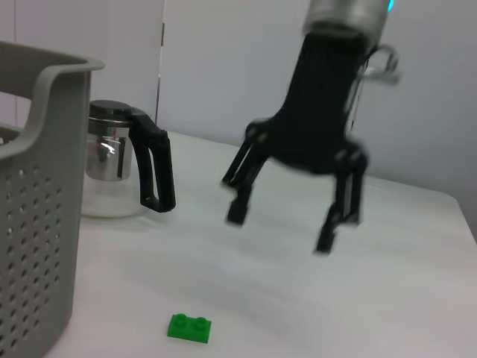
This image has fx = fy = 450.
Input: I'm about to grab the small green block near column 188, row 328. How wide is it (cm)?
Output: Roughly 1.6 cm.
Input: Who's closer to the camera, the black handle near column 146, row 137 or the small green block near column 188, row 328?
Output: I'd say the small green block.
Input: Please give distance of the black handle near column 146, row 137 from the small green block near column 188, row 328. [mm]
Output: Roughly 214 mm.
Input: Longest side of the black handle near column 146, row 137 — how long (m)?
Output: It comes to about 0.111 m.
